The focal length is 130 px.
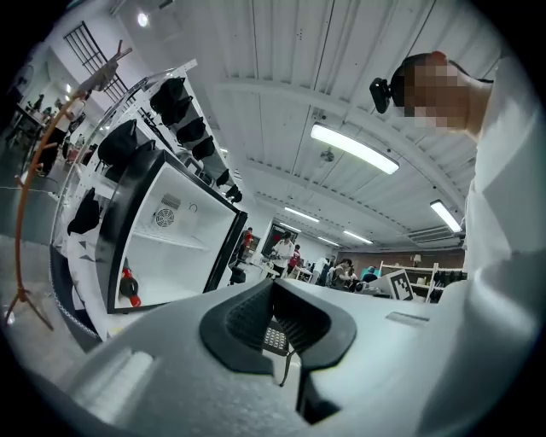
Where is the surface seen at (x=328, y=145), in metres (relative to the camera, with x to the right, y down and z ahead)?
(0.931, -1.151, 1.864)

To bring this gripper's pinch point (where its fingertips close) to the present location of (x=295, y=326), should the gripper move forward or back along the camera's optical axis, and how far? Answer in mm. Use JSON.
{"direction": "back", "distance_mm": 35}

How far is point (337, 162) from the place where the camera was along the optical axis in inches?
83.45

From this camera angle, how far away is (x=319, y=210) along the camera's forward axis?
4.154m

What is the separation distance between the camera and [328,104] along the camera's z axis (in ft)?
3.596

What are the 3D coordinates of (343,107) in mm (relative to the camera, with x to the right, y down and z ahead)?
(787, -1191, 1067)

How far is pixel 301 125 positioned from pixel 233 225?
194.1 cm

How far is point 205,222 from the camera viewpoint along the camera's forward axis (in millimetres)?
614

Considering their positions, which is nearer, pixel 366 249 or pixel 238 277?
pixel 238 277

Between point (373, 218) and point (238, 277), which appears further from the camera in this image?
point (373, 218)

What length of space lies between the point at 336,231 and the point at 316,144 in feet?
10.635

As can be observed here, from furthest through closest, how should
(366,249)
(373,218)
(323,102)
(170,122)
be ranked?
(366,249) → (373,218) → (323,102) → (170,122)

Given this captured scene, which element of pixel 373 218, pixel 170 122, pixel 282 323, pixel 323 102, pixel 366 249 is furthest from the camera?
pixel 366 249

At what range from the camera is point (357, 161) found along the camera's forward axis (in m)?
1.878

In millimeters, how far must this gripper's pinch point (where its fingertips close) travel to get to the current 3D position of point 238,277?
2177

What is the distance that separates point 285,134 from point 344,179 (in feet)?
4.941

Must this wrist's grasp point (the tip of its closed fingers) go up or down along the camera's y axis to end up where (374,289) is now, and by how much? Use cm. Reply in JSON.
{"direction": "down", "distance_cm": 6.7}

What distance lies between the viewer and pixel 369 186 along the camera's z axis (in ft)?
7.369

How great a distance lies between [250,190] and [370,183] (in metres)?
3.610

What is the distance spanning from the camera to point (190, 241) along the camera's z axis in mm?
526

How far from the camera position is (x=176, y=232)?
53.0 centimetres

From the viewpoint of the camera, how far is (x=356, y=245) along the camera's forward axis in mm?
4269

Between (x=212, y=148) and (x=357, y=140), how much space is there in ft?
5.180

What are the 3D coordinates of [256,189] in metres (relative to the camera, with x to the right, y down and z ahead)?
(-0.589, -0.989, 4.726)

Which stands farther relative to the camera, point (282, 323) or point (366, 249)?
point (366, 249)

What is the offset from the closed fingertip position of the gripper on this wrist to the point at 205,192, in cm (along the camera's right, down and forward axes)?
(-23.3, -13.1, 29.1)

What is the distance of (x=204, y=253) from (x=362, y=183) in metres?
2.887
